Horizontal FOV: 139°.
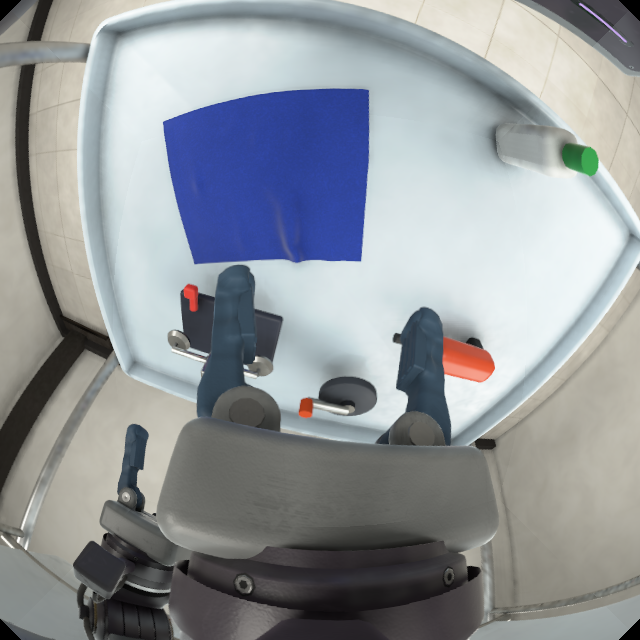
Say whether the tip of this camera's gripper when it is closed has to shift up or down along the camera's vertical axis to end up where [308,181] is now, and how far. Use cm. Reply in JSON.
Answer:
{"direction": "up", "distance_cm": 16.8}

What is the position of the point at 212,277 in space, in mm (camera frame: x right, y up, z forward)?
(-178, 70, 409)

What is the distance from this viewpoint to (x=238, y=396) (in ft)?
0.216

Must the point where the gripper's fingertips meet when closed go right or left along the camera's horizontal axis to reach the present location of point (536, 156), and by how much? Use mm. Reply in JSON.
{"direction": "right", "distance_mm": 209}

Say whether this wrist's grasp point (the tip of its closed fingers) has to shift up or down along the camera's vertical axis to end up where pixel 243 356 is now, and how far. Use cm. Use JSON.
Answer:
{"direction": "down", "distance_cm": 2.1}

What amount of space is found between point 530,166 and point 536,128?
0.045m

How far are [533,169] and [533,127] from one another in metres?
0.047

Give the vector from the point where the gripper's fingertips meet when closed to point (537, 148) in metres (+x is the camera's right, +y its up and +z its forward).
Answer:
(0.207, 0.160, 0.033)

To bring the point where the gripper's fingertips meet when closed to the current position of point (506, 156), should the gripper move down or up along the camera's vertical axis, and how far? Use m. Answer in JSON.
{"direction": "up", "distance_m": 0.189}

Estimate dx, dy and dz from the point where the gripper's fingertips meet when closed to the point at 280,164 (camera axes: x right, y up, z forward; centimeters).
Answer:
(-5.6, 18.9, 16.9)

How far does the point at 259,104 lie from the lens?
0.790 feet

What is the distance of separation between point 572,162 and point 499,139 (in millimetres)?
121

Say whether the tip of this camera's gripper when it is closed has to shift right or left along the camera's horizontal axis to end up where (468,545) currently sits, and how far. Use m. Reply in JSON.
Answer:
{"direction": "right", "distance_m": 0.025}

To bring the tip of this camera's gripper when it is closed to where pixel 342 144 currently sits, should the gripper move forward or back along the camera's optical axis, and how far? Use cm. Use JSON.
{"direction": "forward", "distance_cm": 14.8}

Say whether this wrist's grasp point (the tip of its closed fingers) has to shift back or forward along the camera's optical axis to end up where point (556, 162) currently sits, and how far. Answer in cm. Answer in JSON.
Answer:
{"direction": "forward", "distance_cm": 2.3}

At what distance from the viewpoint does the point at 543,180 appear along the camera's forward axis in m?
0.246

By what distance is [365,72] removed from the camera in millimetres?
208

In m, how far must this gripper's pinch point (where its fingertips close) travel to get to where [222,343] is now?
0.059

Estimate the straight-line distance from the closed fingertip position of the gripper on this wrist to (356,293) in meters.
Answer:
0.289

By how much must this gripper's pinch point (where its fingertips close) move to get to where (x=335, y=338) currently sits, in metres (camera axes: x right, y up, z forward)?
(0.021, -0.041, 0.346)
